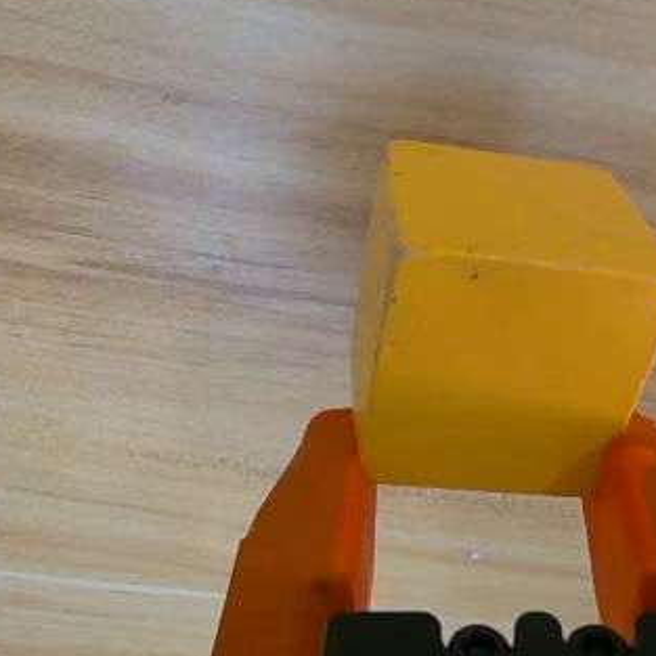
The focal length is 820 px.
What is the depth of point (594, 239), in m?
0.111
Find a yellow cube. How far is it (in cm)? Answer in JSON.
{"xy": [520, 288], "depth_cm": 10.4}
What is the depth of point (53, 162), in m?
0.183
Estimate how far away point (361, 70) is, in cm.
18.0
